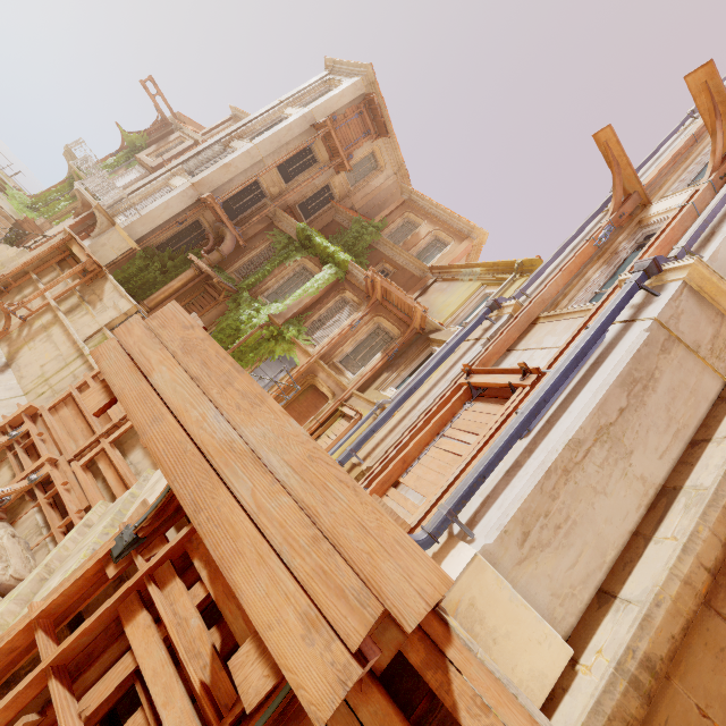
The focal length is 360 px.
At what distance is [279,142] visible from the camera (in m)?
19.2

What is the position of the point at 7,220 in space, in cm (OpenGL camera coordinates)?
(-1897, 759, -1936)

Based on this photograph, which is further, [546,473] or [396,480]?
[396,480]

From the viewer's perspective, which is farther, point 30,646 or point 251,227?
point 251,227

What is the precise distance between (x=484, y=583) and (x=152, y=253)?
19538 mm

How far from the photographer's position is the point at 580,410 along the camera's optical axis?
367 cm

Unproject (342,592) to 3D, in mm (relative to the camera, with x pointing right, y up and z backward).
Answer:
(-76, -832, -1315)

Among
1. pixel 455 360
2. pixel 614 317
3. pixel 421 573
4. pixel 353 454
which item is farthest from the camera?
pixel 455 360

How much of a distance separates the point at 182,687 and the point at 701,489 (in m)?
4.57

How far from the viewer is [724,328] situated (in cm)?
412

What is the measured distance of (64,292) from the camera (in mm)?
11125

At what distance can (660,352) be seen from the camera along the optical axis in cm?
393

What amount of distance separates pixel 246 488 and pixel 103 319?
37.2 ft

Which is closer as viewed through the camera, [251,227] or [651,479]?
[651,479]

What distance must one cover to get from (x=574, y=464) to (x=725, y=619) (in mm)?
1607

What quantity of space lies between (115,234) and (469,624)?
19.5 m

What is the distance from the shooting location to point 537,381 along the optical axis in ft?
15.0

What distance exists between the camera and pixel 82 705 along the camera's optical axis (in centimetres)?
249

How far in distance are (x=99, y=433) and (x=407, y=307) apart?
1135 centimetres

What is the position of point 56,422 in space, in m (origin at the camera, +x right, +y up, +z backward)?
(-7.39, -1.43, -8.74)

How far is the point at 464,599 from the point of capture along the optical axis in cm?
298

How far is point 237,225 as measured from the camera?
19406mm

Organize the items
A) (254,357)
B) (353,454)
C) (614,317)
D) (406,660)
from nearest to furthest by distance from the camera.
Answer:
(406,660) → (614,317) → (353,454) → (254,357)
